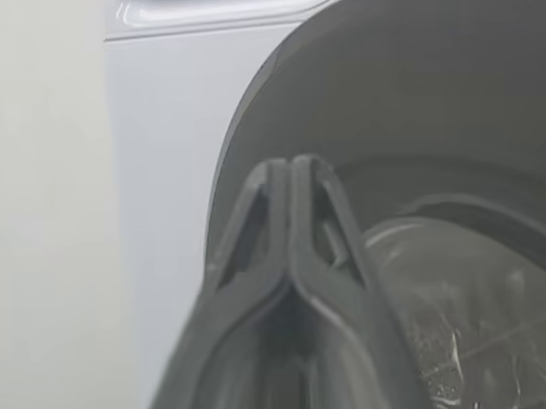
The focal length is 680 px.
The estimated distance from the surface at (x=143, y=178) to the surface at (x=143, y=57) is 86 mm.
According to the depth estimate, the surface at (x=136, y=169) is 492 mm from the camera.
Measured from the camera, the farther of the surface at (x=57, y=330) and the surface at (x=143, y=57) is the surface at (x=57, y=330).
